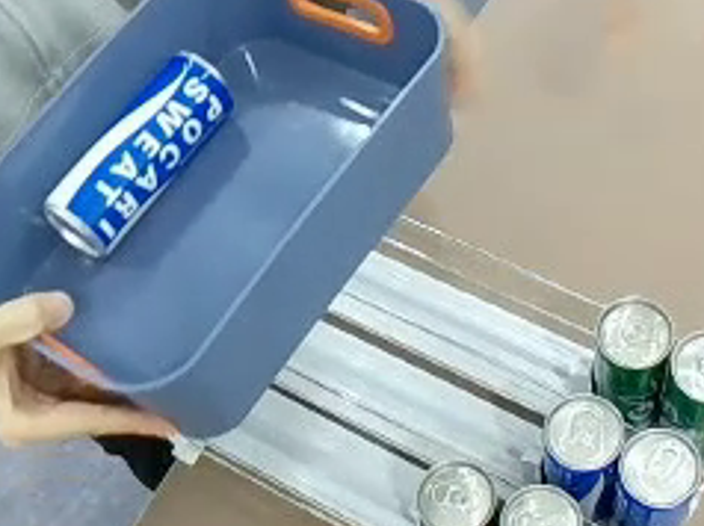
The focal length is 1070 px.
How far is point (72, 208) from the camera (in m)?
0.61
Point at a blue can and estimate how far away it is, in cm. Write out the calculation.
Pixel: (128, 166)
Edges: (113, 130), (171, 181)
Size in pixels = sqrt((171 - 113)^2 + (181 - 130)^2) = 77 px
Real size ≈ 4.9 cm
Distance = focal length * real size / size in pixels = 1070 * 4.9 / 77 = 68.1 cm
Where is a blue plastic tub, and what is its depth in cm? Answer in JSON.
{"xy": [294, 69], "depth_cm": 70.0}
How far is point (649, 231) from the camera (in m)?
0.86
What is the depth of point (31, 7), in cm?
65.7
